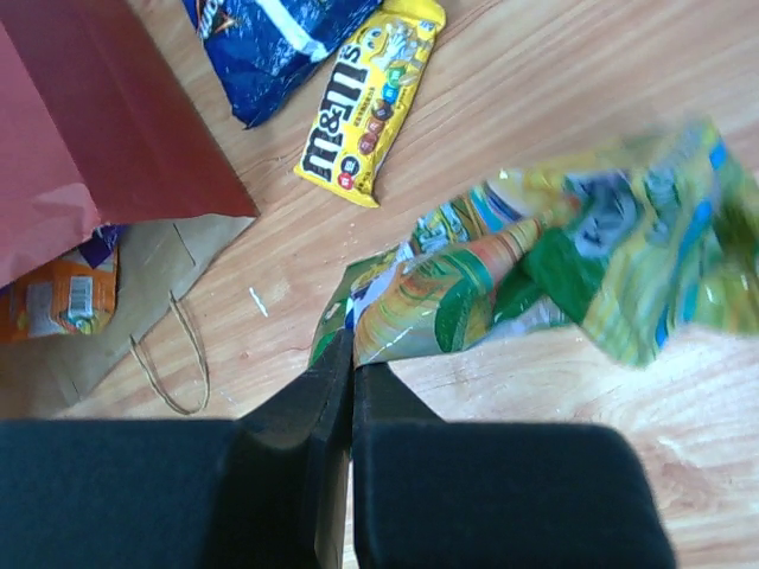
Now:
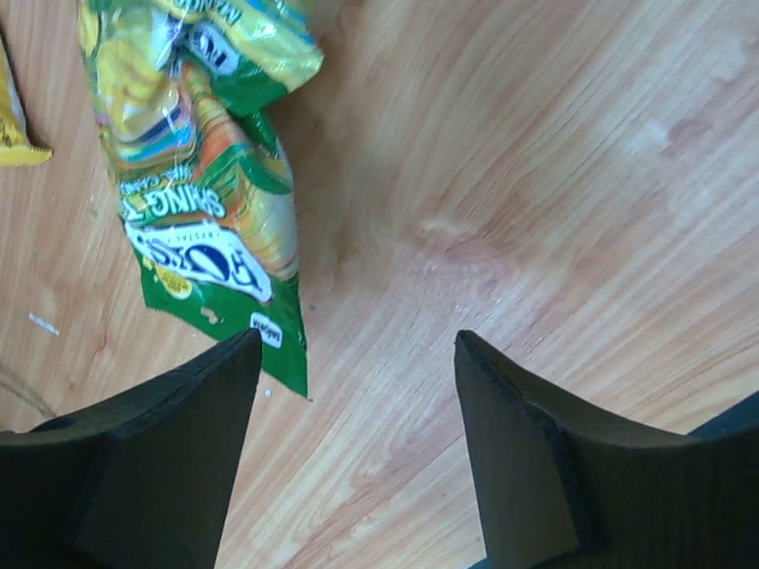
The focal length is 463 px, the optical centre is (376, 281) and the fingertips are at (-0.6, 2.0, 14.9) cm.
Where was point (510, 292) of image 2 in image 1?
[698, 518]
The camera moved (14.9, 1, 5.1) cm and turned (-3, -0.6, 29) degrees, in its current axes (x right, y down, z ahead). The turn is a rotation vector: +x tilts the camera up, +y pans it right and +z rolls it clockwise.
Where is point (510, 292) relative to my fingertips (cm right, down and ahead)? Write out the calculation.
Match in image 1: (698, 518)
Lens distortion: small
Without the rotation = (698, 518) rotated by (3, 0.6, -29) degrees = (768, 307)
Parallax in x = 768 - 510 = 258 px
Pixels from centre = 768 - 376 = 392 px
Depth = (focal length * move right - pixels from centre * move ahead) / parallax = (463 * 14.9 - 392 * 5.1) / 258 = (6898.7 - 1999.2) / 258 = 4899.5 / 258 = 19.0 cm
Right of the camera = (x - centre x) * depth / focal length = (510 - 376) * 19.0 / 463 = 5.5 cm
Down from the camera = (y - centre y) * depth / focal length = (292 - 281) * 19.0 / 463 = 0.5 cm
From the fingertips = (right, down, depth) - fingertips = (5.5, 0.5, 19.0) - (-0.6, 2.0, 14.9) = (6.1, -1.5, 4.1) cm
Would closing now pinch that exact spot? no
